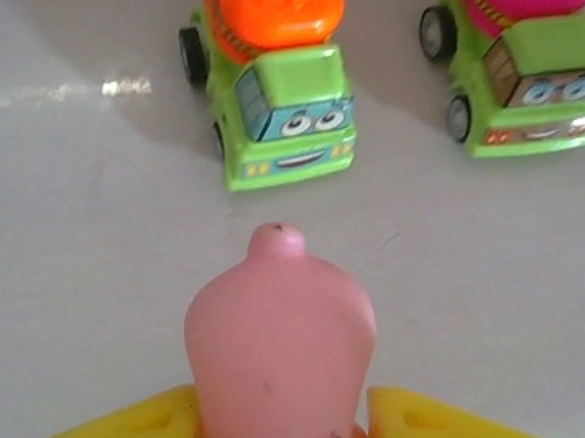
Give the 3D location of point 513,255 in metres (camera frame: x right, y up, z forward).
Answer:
(0.050, -0.008, 0.148)

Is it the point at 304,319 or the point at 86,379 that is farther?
the point at 86,379

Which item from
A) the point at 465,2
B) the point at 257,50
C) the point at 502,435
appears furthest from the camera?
the point at 465,2

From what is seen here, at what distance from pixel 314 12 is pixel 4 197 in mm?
76

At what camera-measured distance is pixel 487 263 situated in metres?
0.147

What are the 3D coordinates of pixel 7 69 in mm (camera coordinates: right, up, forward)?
(-66, 34, 145)

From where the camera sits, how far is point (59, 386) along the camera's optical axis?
0.127 m

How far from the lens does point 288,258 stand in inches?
3.28

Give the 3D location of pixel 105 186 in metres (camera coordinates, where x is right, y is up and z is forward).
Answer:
(-0.041, 0.007, 0.140)

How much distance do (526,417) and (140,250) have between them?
0.289 feet

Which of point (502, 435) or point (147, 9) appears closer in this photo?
point (502, 435)

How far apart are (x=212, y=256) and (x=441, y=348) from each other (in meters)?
0.052

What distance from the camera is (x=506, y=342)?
14.2 cm

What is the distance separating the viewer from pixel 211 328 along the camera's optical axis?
0.263 feet

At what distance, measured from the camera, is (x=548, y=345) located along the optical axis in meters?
0.143

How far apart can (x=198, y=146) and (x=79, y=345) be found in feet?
0.162

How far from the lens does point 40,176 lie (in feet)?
0.455

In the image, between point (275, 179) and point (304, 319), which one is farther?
point (275, 179)

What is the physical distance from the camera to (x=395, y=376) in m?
0.137

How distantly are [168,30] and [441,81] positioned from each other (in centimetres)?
6.8

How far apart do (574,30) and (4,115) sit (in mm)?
124

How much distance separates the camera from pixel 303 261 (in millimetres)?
84

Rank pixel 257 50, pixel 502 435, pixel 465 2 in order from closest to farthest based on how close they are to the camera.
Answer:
pixel 502 435 → pixel 257 50 → pixel 465 2
